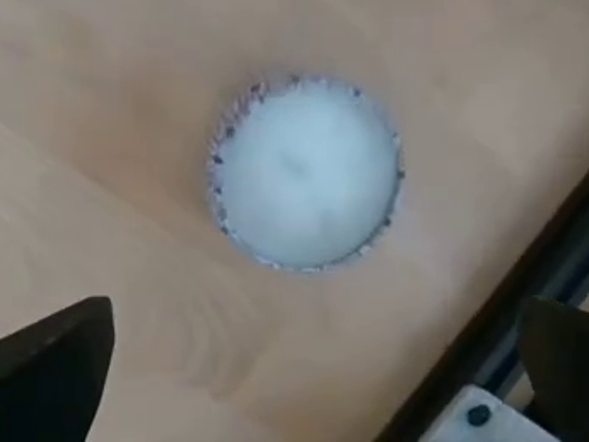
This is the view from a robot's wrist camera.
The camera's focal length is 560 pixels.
(1) whether point (x=432, y=263) is farther from the viewer than point (x=38, y=260)
Solution: yes
(2) Work out how far point (x=14, y=246) is from the camera's viewpoint. [m]
Solution: roughly 0.184 metres
(3) What is the depth value of point (x=325, y=28) in m?
Solution: roughly 0.195 metres
(4) depth from camera for point (x=449, y=28)
[m]
Solution: roughly 0.208 metres
